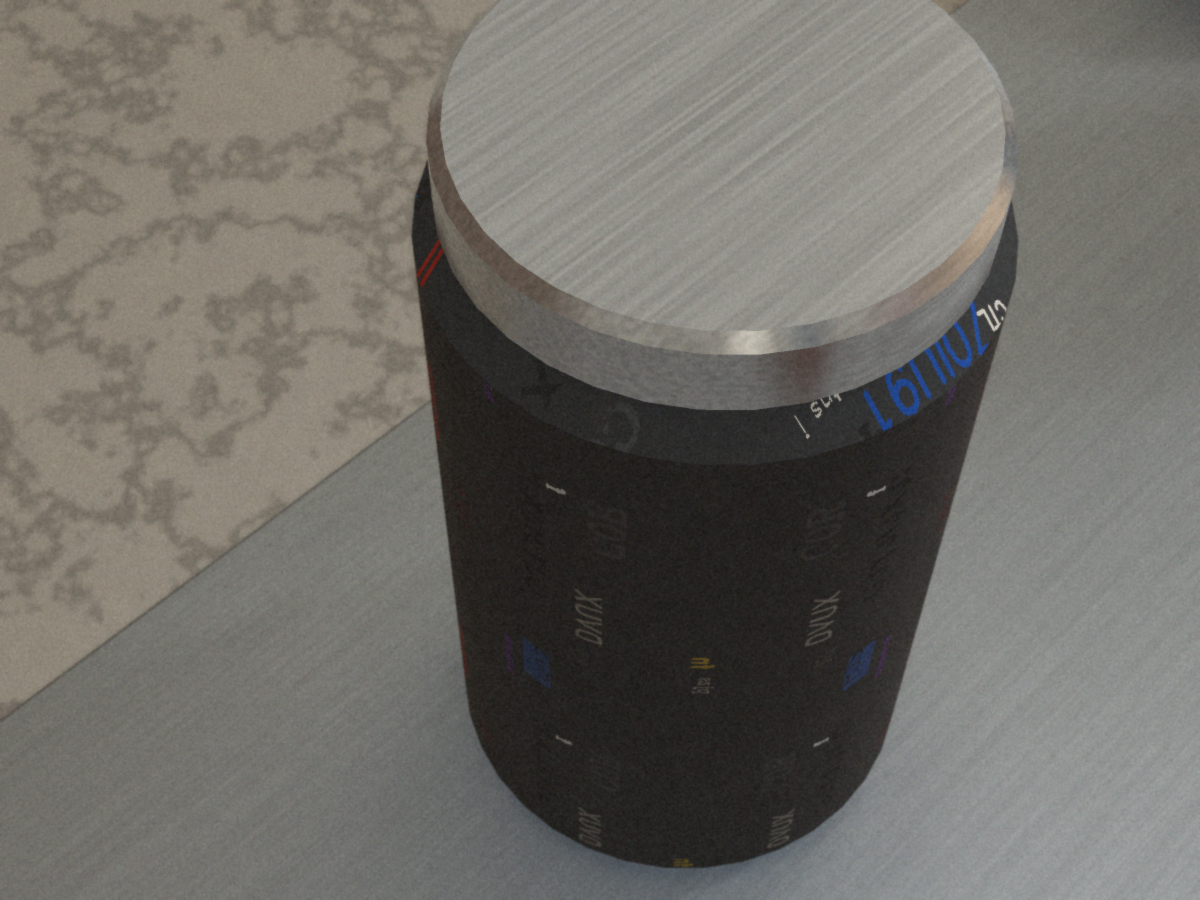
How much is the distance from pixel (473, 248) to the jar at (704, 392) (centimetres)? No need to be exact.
In the real scene, pixel (473, 248) and the jar at (704, 392) are separated by 3 centimeters, point to point.
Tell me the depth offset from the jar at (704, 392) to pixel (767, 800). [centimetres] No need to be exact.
Compared with the jar at (704, 392), pixel (767, 800) is farther from the lens by 9 centimeters.
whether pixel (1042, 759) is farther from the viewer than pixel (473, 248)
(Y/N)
Y
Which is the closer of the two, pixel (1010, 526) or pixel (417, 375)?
For pixel (1010, 526) versus pixel (417, 375), closer to the camera is pixel (1010, 526).
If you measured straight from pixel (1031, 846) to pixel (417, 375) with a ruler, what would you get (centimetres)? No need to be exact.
The direct distance between pixel (1031, 846) and pixel (417, 375) works out to 123 centimeters.
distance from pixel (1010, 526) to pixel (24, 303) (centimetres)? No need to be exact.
The direct distance between pixel (1010, 526) and pixel (24, 303) works out to 134 centimeters.
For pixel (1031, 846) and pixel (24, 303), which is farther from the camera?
Depth comparison of pixel (1031, 846) and pixel (24, 303): the farther is pixel (24, 303).
